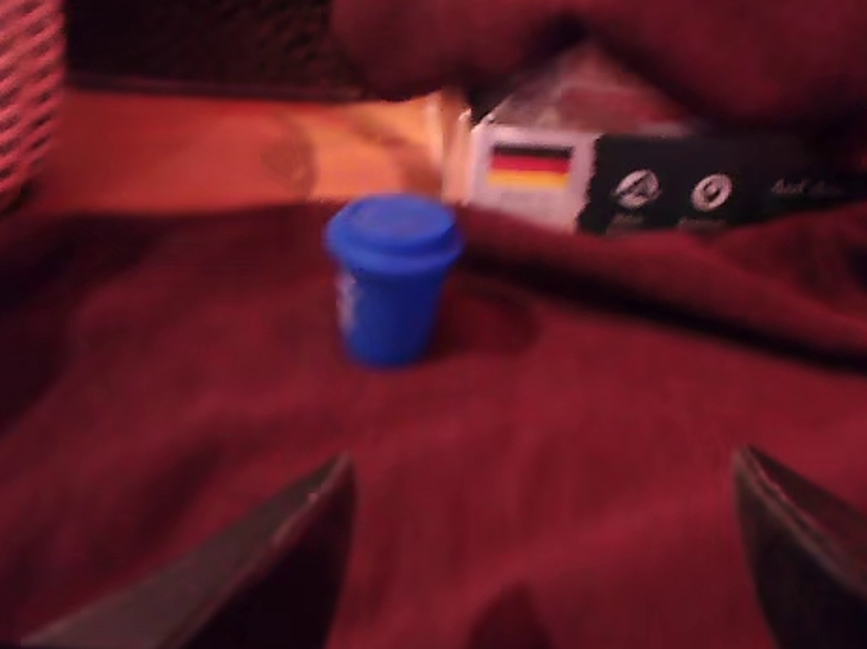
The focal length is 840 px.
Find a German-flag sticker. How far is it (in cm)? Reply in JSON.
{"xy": [515, 166], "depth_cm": 27.1}
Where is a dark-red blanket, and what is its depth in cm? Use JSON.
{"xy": [115, 381], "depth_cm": 21.1}
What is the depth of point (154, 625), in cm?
8.1
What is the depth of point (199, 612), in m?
0.08
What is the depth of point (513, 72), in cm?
23.9
